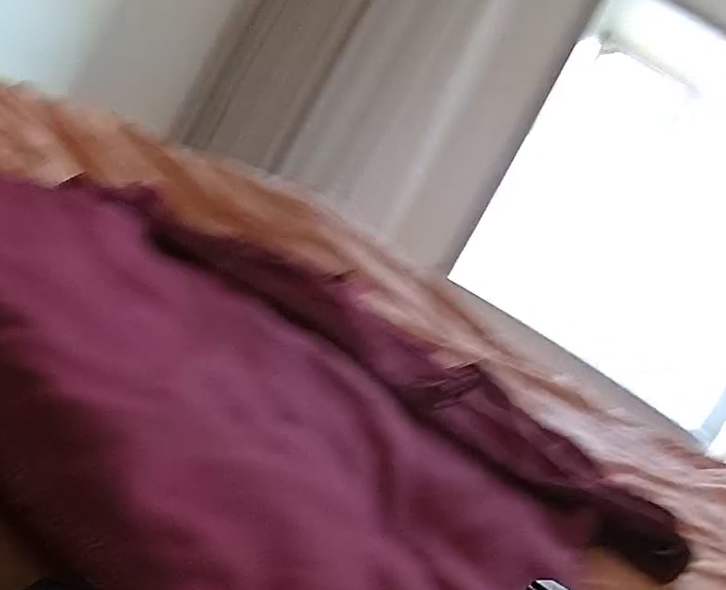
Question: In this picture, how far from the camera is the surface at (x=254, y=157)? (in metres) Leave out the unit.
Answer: 3.113

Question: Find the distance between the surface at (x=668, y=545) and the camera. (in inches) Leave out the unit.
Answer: 15.5

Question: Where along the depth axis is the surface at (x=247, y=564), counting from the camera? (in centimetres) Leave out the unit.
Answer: 16.0

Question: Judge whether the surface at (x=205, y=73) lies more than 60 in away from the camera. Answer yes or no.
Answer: Yes

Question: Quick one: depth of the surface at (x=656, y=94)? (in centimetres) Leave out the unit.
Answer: 304.1

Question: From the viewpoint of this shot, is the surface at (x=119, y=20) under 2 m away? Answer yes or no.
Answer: No

